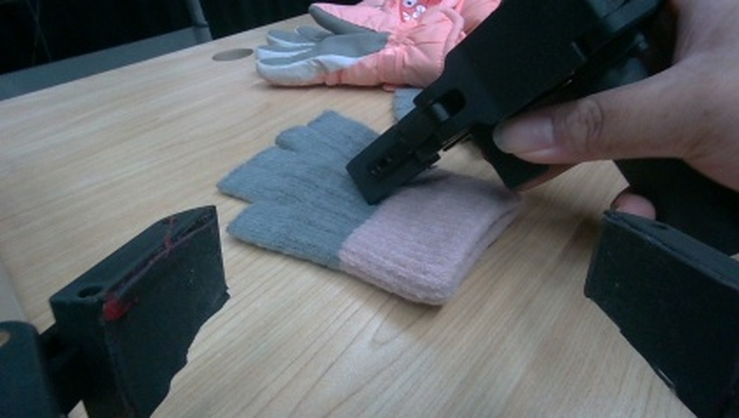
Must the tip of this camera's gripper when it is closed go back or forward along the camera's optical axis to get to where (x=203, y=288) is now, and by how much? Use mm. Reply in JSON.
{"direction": "back", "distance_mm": 30}

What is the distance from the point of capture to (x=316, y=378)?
0.133m

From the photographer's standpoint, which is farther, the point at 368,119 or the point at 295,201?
the point at 368,119

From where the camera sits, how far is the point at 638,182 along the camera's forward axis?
15.2cm

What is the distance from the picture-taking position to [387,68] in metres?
0.311

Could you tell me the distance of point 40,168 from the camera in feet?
0.876

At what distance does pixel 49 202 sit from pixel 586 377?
29.6cm

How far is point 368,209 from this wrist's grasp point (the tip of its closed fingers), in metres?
0.075

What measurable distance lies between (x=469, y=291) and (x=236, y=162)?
0.176m

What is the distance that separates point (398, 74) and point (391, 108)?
3.2 centimetres

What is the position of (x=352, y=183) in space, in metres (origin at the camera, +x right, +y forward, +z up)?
(-0.009, 0.207, 0.014)

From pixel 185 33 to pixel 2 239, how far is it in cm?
161.7

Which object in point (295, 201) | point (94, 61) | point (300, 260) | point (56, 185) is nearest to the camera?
point (300, 260)

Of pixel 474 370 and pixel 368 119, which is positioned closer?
pixel 474 370

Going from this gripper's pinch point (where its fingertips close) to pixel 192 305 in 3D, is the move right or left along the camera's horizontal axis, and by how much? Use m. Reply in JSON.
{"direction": "left", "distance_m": 0.047}

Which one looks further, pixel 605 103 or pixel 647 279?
pixel 605 103

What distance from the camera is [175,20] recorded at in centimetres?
151.2

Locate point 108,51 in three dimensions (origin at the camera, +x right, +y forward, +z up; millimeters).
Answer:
(-951, 1369, 578)

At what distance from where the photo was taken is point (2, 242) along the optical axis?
203 mm

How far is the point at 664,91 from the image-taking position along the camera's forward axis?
0.118 m

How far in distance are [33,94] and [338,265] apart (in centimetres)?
43.2

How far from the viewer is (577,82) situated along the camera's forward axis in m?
0.141

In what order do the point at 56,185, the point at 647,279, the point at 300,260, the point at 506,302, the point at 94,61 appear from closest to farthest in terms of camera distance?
the point at 647,279 → the point at 506,302 → the point at 300,260 → the point at 56,185 → the point at 94,61

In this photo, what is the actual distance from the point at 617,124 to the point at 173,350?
143 mm

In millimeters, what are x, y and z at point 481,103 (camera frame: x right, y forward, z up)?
(41, 138, 39)

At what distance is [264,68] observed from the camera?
342mm

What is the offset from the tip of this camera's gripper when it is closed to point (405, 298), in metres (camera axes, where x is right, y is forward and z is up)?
(0.005, 0.044, -0.030)
